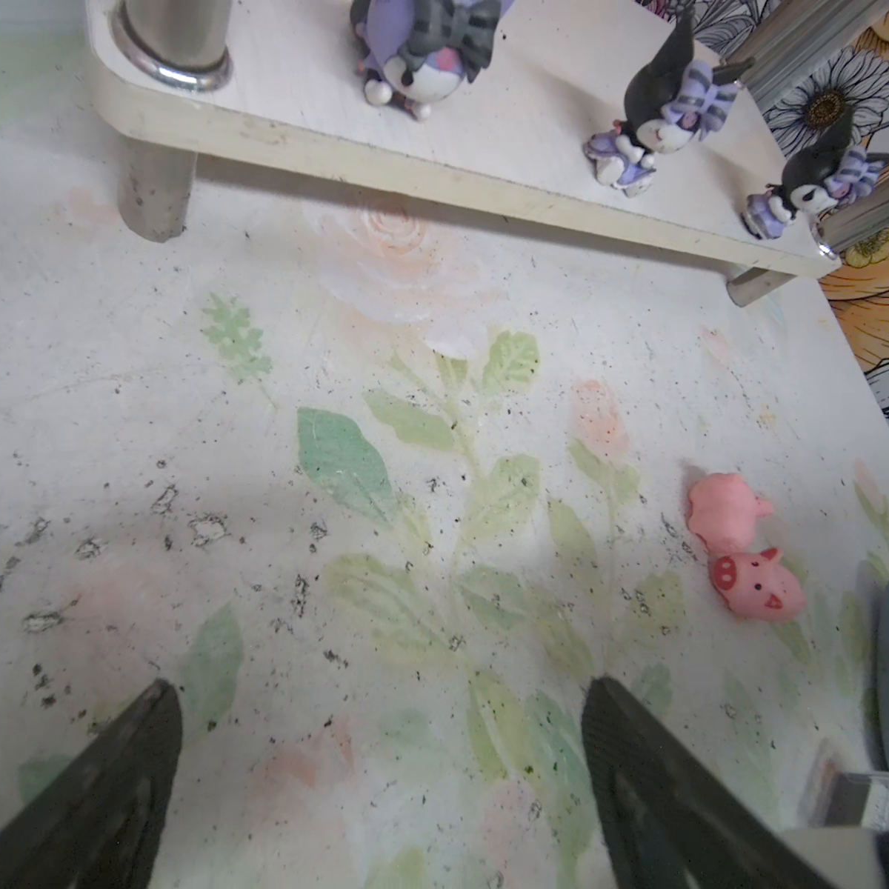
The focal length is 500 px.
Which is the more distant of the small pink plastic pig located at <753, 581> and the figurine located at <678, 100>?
the small pink plastic pig
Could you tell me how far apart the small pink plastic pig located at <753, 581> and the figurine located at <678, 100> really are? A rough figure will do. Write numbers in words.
nine inches
